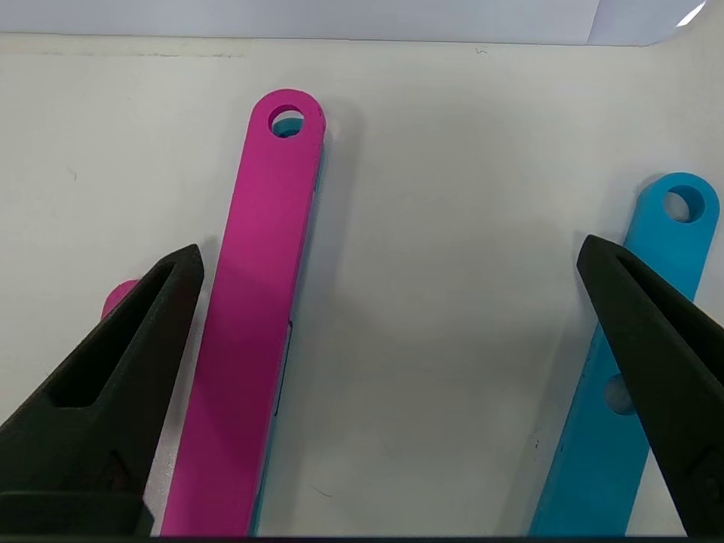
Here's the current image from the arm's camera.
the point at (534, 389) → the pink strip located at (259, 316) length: 73 millimetres
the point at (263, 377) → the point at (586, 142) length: 109 millimetres
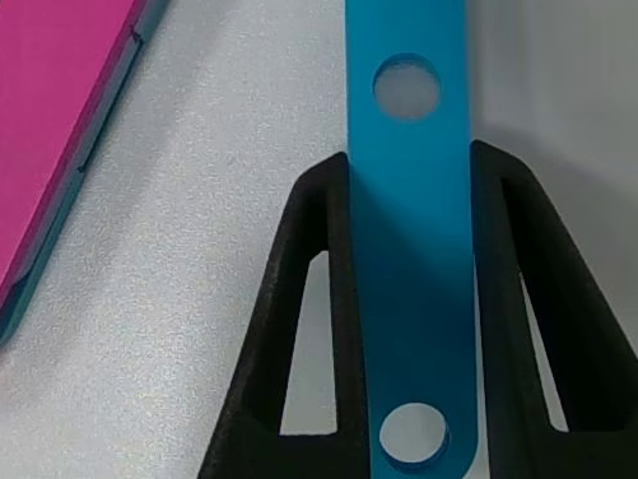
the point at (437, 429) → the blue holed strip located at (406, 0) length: 67 millimetres
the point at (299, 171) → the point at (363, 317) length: 28 millimetres
